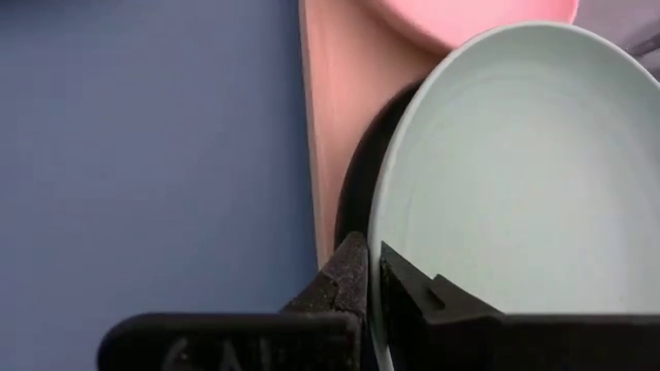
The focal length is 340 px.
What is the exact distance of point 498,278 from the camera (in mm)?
143

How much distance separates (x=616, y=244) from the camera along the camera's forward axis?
6.40 inches

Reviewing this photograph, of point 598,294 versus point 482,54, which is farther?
point 598,294

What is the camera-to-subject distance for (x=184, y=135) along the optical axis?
0.182 meters

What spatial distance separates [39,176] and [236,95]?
0.104 m

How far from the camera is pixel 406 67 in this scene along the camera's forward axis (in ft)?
0.633

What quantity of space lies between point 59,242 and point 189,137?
0.077 metres

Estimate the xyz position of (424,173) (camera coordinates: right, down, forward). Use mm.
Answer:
(37, -5, 131)

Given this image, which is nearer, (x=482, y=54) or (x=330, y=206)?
(x=482, y=54)

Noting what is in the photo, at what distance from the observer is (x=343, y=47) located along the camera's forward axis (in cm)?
17.9

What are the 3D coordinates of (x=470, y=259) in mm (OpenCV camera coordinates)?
(58, 30, 139)

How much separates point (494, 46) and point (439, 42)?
0.070 m

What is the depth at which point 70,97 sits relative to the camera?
0.542 feet

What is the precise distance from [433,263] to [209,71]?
16.1 centimetres

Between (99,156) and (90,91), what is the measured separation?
35 mm

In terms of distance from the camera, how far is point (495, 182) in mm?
145

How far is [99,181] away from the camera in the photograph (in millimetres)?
163

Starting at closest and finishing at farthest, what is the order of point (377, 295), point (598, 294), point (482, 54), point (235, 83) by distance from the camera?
point (377, 295) → point (482, 54) → point (598, 294) → point (235, 83)

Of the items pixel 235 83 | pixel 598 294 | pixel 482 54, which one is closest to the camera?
pixel 482 54

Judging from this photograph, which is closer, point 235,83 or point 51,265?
point 51,265

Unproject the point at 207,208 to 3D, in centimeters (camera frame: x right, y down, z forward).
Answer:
(-6.6, 1.1, 17.9)

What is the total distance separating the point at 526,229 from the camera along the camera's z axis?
0.491 feet

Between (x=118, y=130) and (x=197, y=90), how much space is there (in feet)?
0.152
